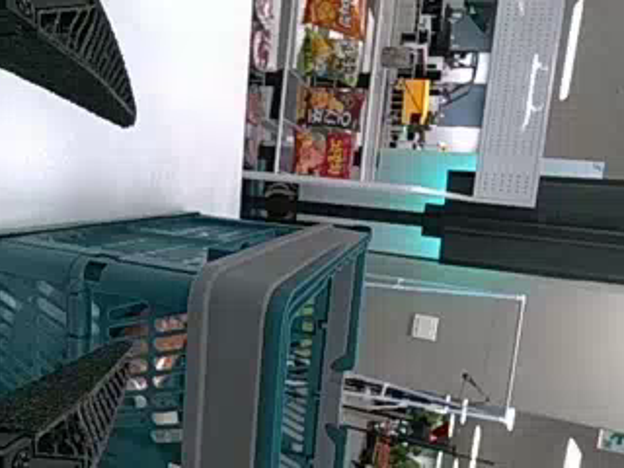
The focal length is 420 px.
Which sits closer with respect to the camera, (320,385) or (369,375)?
(320,385)

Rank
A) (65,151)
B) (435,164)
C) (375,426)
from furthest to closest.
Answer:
(375,426) > (435,164) > (65,151)

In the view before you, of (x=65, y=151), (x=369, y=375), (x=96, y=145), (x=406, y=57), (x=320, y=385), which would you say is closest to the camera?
(x=65, y=151)

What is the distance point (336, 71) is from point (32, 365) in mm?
1377

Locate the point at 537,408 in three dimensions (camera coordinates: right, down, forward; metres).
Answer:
(1.137, 0.882, 2.141)

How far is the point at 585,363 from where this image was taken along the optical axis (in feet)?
6.723

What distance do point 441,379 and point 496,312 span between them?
460 millimetres

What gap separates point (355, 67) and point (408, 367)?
159.1 cm

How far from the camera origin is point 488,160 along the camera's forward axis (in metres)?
1.409

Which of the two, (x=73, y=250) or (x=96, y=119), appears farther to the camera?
(x=96, y=119)

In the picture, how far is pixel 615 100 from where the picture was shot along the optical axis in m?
3.909

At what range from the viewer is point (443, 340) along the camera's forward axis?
2239mm

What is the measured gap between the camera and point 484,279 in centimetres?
215.1

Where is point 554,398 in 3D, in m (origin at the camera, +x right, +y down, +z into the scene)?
(1.208, 0.821, 2.111)

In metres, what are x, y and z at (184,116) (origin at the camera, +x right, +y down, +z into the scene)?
(-0.168, -0.155, 0.548)

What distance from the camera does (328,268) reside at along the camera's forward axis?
324mm

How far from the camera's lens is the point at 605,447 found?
2965mm

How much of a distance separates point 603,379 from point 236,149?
7.180ft

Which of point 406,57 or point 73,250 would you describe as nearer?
point 73,250

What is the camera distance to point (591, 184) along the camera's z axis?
142.3cm

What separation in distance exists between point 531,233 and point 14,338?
55.27 inches

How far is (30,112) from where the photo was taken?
336 millimetres

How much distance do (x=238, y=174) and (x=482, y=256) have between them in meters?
1.081
